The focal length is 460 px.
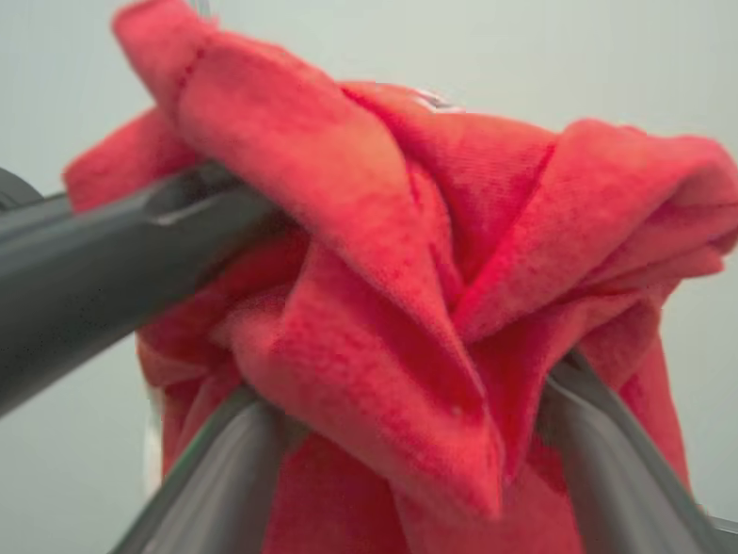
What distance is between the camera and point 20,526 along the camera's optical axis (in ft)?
1.907

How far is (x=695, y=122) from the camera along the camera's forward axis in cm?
45.8

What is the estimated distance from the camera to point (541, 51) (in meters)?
0.516

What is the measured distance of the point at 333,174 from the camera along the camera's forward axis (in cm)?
7.6

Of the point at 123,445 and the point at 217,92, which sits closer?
the point at 217,92

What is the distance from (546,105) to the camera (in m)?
0.533

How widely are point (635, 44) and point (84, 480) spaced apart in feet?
2.838

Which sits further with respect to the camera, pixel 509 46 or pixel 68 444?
pixel 68 444

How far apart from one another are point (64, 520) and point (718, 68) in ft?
3.093

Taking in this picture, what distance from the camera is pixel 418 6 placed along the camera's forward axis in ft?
1.874

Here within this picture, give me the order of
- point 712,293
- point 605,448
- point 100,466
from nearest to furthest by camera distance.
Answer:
point 605,448
point 712,293
point 100,466

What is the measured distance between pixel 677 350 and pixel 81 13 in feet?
2.767

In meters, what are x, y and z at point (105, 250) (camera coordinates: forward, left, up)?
(0.074, 0.040, 0.004)

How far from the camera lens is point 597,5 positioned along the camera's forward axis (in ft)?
1.548

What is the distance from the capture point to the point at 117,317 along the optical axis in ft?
0.251

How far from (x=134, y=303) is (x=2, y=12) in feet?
2.318

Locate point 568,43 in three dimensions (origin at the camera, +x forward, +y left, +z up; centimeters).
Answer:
(49.9, -22.7, 26.5)

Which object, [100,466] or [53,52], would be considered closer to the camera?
[53,52]

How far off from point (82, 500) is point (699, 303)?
82.9cm

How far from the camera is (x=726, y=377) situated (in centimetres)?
51.6

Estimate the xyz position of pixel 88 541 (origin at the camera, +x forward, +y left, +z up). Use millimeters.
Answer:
(649, 382, -361)

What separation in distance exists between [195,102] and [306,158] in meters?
0.020

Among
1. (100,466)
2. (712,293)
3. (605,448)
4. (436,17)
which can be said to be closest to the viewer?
(605,448)
